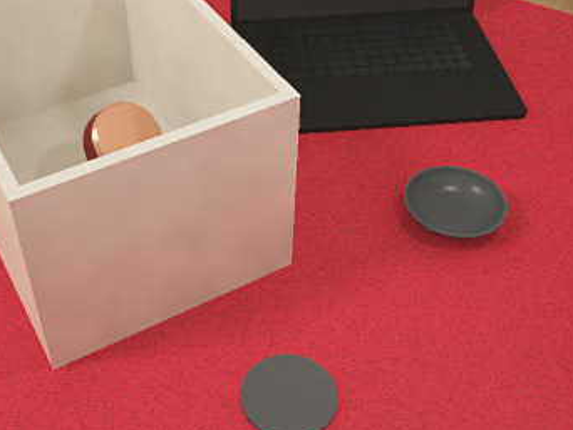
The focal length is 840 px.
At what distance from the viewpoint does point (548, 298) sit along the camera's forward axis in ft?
2.82

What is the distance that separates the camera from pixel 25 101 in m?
1.01

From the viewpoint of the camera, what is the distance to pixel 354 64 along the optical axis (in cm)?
110.7

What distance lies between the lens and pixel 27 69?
98.3 centimetres

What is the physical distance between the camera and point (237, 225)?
788 mm

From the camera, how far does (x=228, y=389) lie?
2.533ft

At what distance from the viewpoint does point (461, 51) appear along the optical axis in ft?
3.72

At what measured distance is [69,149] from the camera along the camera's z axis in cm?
98.5
